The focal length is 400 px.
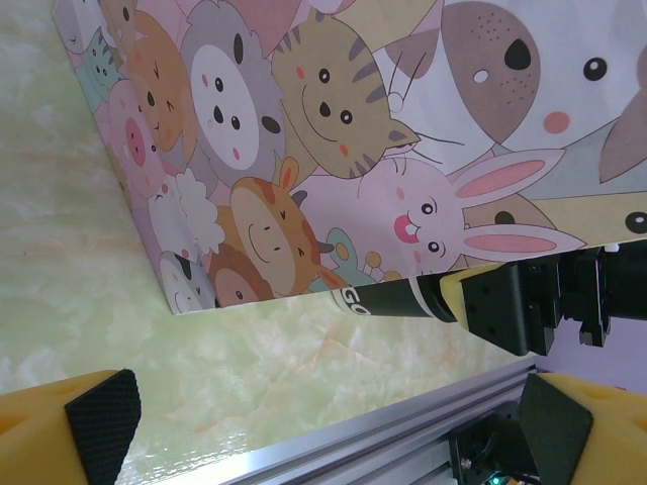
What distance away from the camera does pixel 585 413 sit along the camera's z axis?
0.07 m

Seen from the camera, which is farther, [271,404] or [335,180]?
[271,404]

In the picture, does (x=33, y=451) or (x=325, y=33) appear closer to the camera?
(x=33, y=451)

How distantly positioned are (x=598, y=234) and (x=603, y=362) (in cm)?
79.3

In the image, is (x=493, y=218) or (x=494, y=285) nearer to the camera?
(x=493, y=218)

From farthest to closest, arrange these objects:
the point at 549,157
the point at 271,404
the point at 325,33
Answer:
the point at 271,404 → the point at 325,33 → the point at 549,157

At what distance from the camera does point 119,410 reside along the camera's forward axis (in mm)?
86

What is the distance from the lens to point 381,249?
5.53 inches

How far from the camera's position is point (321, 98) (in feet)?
0.43

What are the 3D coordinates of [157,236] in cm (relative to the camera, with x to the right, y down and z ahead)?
(-10.5, -0.3, 25.0)

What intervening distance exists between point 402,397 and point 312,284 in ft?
1.02

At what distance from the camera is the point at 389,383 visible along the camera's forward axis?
1.364 ft

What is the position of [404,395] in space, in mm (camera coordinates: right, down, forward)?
(89, 167, 431)

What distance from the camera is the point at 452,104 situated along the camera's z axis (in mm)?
106

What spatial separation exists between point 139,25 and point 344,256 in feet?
0.48

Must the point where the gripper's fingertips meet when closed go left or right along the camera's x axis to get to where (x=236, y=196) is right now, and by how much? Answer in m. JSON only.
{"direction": "left", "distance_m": 0.041}

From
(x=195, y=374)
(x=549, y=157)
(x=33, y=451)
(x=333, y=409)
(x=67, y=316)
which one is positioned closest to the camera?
(x=33, y=451)

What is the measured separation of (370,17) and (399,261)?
0.08m

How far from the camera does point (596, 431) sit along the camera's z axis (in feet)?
0.22

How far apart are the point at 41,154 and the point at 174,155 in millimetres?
95

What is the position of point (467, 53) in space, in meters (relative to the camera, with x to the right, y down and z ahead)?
(0.036, -0.047, 0.099)

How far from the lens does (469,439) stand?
19.13 inches

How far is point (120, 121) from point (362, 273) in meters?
0.18

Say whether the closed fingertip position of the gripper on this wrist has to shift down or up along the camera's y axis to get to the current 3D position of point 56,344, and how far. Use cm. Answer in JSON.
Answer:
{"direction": "down", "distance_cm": 2.7}

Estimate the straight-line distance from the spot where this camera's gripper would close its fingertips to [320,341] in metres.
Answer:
0.27

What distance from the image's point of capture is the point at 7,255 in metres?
0.21

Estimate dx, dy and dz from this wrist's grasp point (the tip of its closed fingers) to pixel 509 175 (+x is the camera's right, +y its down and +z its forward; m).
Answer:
(0.048, -0.048, 0.010)
